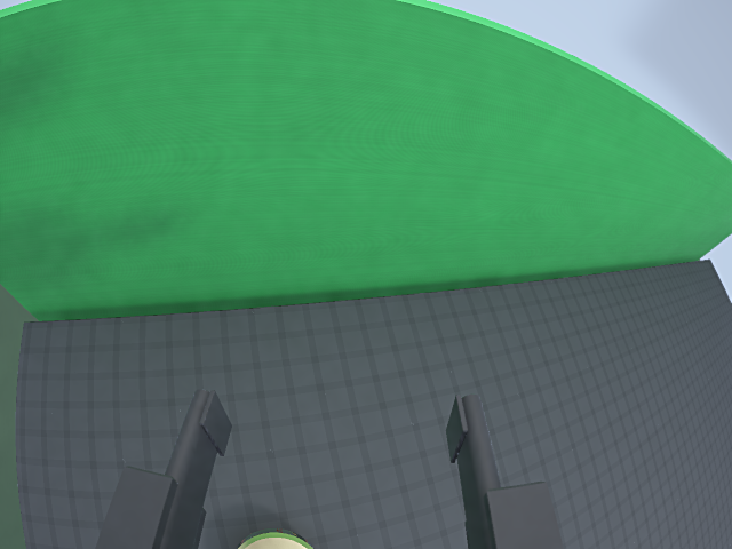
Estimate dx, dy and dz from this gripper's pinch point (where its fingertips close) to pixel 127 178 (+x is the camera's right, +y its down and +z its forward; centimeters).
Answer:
(-16.8, -11.9, 11.0)

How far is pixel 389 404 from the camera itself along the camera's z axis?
0.384 m

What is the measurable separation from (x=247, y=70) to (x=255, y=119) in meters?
0.038

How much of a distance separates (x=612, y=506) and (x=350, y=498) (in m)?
0.396

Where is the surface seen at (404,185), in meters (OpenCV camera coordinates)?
(0.034, -0.079, 0.315)

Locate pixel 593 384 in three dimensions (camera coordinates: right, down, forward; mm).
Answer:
(351, 171, 470)

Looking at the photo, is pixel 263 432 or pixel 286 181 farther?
pixel 263 432

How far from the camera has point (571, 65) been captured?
219 millimetres

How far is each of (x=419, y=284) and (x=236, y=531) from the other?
38.6cm

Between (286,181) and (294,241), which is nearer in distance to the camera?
(286,181)

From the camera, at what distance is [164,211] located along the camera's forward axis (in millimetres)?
266

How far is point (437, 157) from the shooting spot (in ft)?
0.954

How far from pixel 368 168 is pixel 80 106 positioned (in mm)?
221

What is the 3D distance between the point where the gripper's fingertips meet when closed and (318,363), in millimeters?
280

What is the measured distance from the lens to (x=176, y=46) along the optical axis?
15.6cm

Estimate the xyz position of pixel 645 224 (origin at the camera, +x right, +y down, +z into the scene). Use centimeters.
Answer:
(51.1, -9.1, 52.4)

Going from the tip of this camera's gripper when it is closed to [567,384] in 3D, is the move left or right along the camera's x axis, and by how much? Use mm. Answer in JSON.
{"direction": "right", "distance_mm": 305}

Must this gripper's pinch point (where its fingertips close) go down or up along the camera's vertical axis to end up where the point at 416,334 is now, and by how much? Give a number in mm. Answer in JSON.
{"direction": "down", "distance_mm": 26}

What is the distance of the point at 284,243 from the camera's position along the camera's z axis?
13.75 inches

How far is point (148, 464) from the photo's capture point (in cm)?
28.0

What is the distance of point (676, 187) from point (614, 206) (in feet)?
0.483

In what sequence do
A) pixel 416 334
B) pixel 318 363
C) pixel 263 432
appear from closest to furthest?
pixel 263 432
pixel 318 363
pixel 416 334

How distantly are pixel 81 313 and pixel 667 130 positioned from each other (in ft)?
2.471

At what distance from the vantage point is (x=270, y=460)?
1.052ft

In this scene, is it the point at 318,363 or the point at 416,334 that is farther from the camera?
the point at 416,334

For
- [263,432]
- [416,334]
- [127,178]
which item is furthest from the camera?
[416,334]

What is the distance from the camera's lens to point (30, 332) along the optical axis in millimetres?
297
